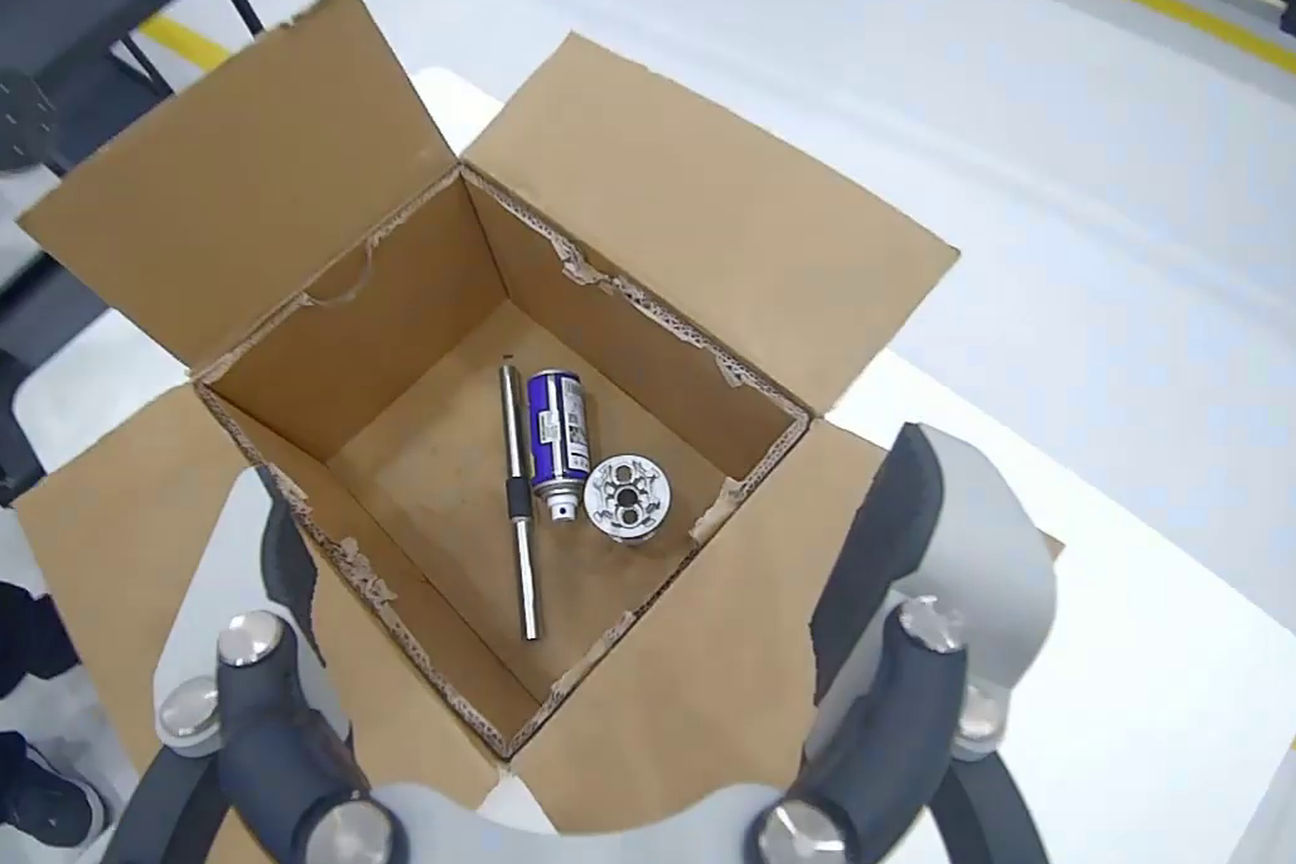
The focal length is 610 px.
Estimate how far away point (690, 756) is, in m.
0.26
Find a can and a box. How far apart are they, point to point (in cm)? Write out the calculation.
Can: pixel (557, 432), depth ≈ 45.1 cm
Box: pixel (339, 279), depth ≈ 41.0 cm
Offset in the image plane ≈ 17.8 cm
Depth offset = 45.1 − 41.0 = 4.1 cm
Distance = √(offset in the image plane² + depth offset²) = √(17.8² + 4.1²) = 18.3 cm
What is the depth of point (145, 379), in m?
0.57
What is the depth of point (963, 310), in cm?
119.4
